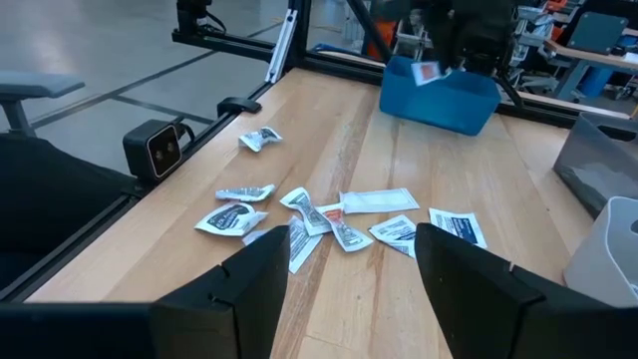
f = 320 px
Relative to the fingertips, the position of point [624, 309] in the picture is lower.
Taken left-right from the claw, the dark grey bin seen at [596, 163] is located 13 inches right.
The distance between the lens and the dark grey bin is 15 inches.
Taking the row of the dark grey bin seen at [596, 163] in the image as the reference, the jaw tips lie below it.
